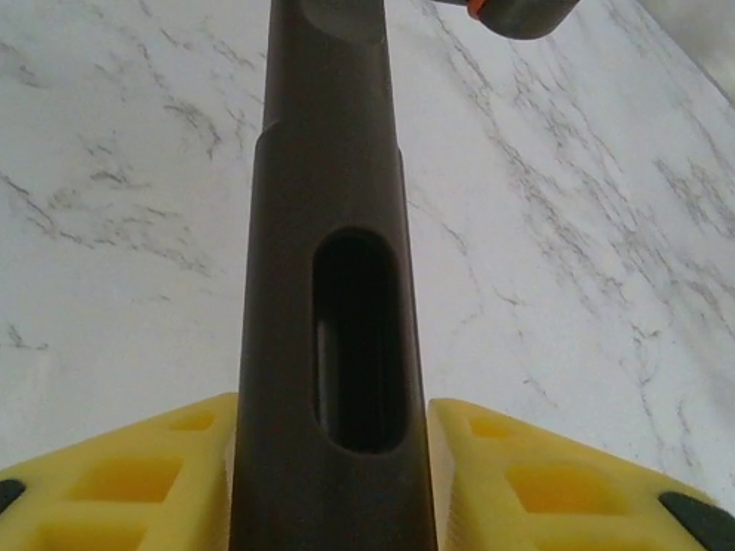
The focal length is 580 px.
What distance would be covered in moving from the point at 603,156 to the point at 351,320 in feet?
1.157

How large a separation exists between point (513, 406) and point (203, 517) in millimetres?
227

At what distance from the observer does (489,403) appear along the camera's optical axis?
0.266 metres

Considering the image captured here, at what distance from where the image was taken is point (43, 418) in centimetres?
16.4

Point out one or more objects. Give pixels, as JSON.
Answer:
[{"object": "dark brown brush", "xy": [325, 308]}]

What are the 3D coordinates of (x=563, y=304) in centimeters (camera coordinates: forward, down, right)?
(31.8, 1.5, 10.5)

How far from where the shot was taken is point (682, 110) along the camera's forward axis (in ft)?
1.583

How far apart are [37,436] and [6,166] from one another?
0.275ft

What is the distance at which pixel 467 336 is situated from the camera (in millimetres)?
270

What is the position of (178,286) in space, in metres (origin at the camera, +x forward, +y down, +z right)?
(0.198, 0.004, -0.065)

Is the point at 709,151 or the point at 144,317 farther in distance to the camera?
the point at 709,151

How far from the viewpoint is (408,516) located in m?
0.068

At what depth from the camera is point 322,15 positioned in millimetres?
89

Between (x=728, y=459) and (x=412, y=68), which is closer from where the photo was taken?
(x=412, y=68)

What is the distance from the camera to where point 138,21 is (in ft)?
0.710

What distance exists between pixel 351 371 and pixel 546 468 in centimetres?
2.8

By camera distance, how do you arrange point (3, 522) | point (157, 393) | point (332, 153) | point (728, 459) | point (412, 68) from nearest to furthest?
point (3, 522) < point (332, 153) < point (157, 393) < point (412, 68) < point (728, 459)

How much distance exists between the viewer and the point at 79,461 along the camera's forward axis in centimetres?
7.1
